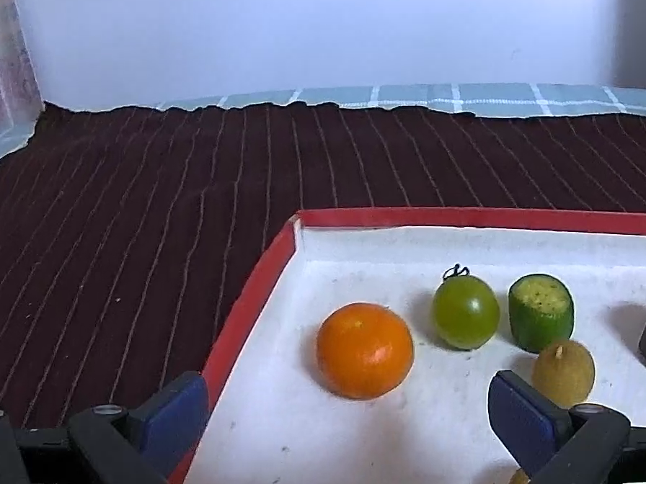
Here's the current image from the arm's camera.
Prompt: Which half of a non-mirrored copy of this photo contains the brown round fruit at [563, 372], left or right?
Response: right

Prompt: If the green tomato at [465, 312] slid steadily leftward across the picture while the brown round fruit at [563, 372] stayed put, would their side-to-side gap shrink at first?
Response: no

